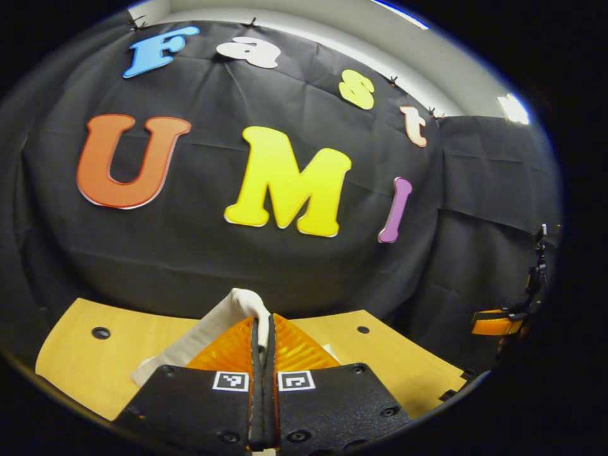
| 3D dist pixel (322, 192) to pixel (396, 252) | 47.2 centimetres |
| pixel (107, 311) distance from lens | 29.2 centimetres |
| greater camera distance (pixel (271, 304), pixel (379, 184)) | pixel (379, 184) |
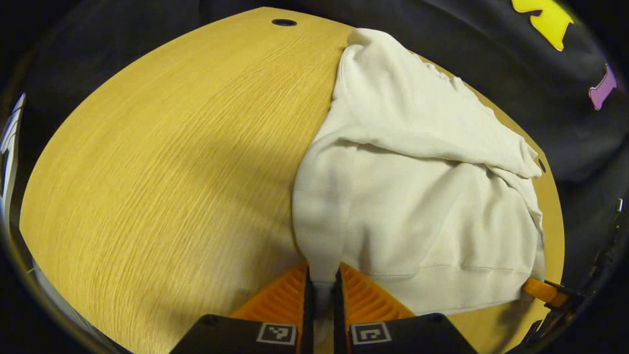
| 3D dist pixel (328, 251) to pixel (272, 232) | 4.2 centimetres |
| pixel (444, 56) distance from lens | 40.0 centimetres |
| greater camera distance (pixel (290, 218), pixel (381, 291)) | pixel (290, 218) |
